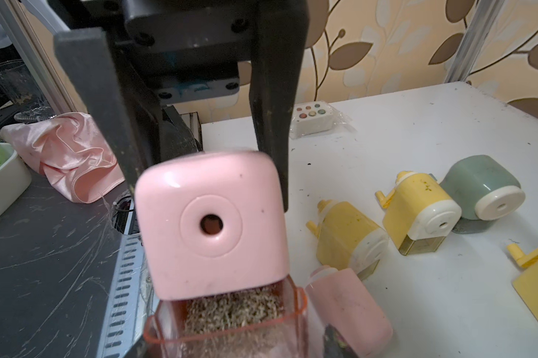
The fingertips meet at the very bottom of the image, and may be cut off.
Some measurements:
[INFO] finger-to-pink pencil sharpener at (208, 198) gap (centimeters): 6
